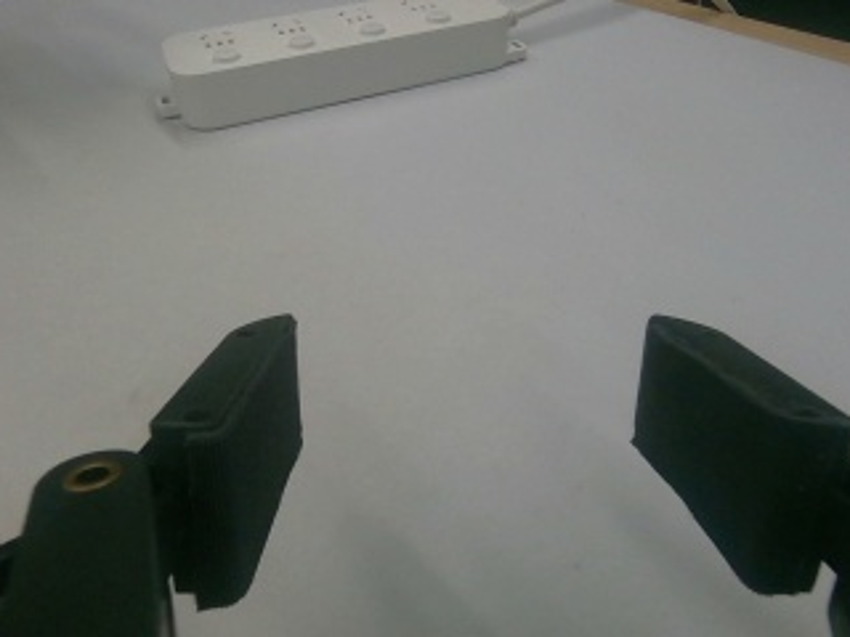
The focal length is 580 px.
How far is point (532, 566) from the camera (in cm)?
14.5
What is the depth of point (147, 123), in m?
0.324
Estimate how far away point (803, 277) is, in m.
0.219
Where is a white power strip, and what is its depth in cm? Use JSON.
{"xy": [272, 67], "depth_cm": 30.8}
